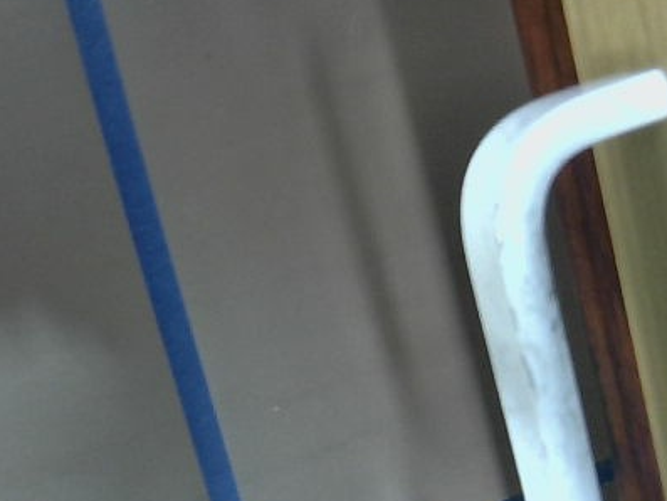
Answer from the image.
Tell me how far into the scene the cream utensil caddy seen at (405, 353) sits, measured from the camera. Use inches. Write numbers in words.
not visible
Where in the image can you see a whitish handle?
(526, 360)
